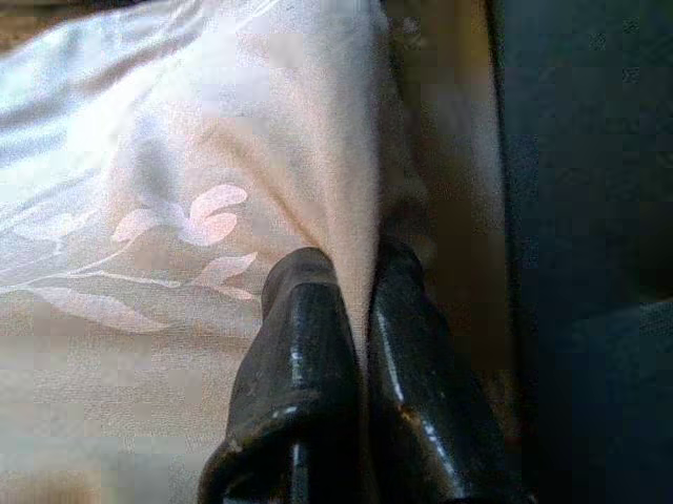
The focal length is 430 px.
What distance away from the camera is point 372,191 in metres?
0.076

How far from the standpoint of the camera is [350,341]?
0.062 metres

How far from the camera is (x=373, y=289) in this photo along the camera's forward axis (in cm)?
6.8

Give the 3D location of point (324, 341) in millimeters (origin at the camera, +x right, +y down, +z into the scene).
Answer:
(-2, 13, 60)

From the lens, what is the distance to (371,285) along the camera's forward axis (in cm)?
6.9

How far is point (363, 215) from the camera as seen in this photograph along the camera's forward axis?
0.074 m

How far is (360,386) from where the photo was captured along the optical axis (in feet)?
0.191

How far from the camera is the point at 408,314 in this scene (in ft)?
0.205

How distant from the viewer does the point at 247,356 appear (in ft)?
0.207

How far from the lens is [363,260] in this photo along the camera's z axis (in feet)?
0.233
